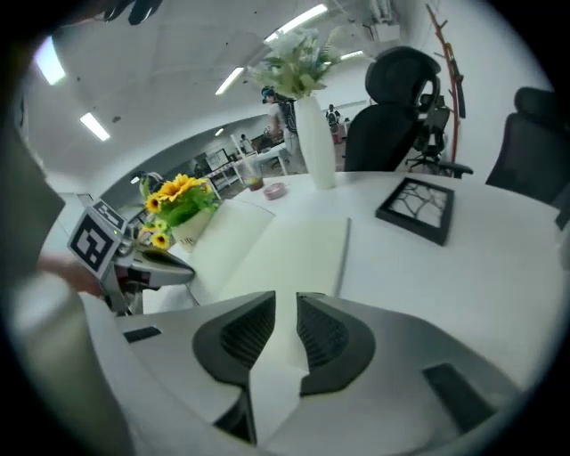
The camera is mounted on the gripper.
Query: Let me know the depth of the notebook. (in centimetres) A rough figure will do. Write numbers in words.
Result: Twenty centimetres
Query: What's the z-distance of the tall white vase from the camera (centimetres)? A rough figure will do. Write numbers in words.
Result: Twenty-four centimetres
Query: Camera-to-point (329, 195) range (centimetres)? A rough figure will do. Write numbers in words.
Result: Twenty-nine centimetres
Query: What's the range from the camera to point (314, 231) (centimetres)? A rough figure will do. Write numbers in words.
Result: Twenty-two centimetres
